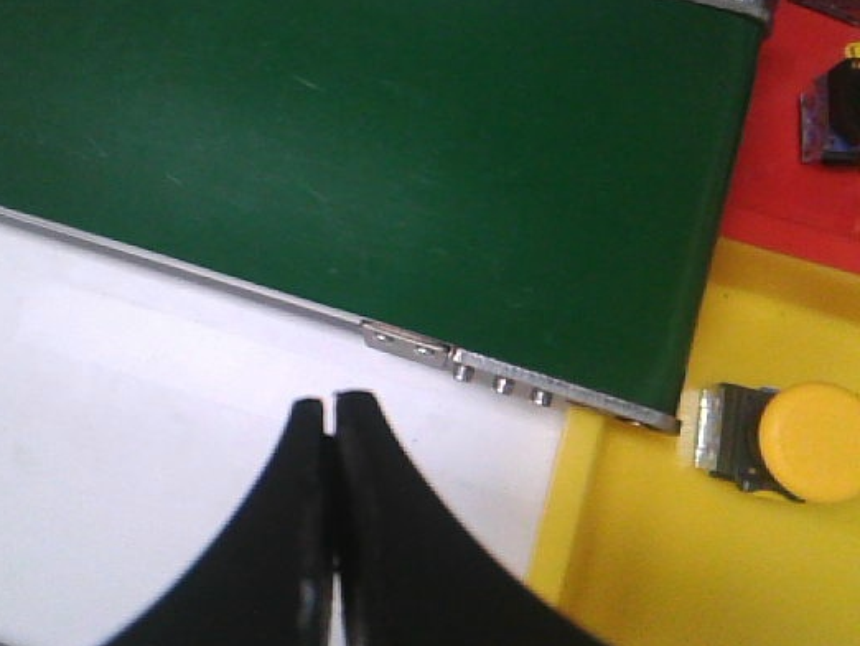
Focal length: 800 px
The sideways correction needed to align the end effector with the yellow button is 15.0 centimetres right.
The sideways correction needed to align the end effector with the yellow tray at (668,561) is 13.1 centimetres right.
The along-axis distance from the fingertips to the yellow button works out to 11.8 centimetres.
Along the tool axis, the yellow tray sits beyond the tool tip by 15.5 centimetres.
In the wrist camera image, the vertical offset of the yellow tray from the gripper's pointing line is 16.0 centimetres down.
